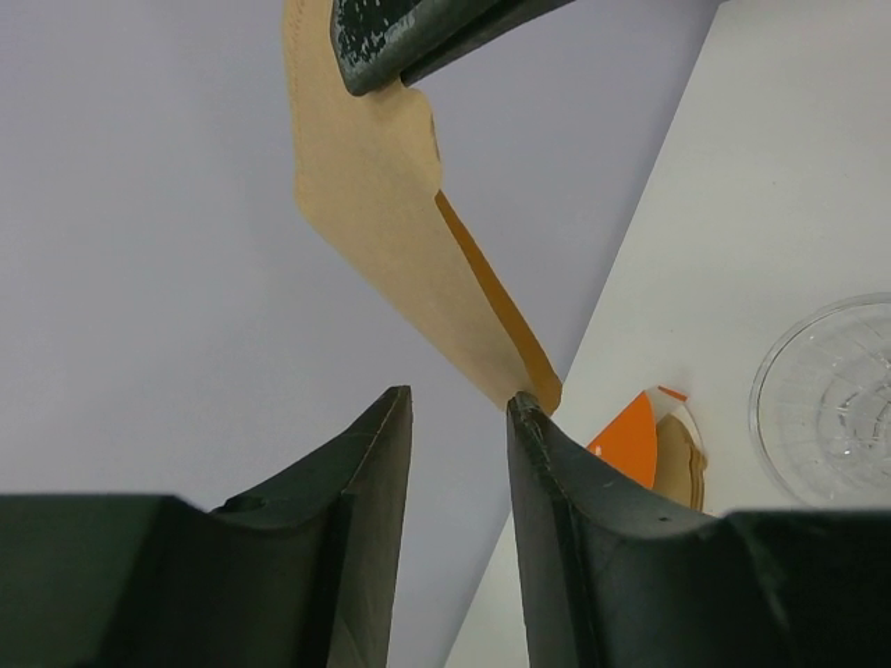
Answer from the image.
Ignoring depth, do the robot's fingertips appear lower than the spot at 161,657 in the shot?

No.

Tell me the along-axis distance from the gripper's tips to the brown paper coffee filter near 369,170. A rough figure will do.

Projected onto the approach axis, the distance from the fingertips to the brown paper coffee filter near 369,170 comes to 2 cm.

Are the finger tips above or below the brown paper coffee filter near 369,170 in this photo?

In the photo, the finger tips are below the brown paper coffee filter near 369,170.

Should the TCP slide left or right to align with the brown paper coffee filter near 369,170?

The brown paper coffee filter near 369,170 is positioned to the gripper's left.

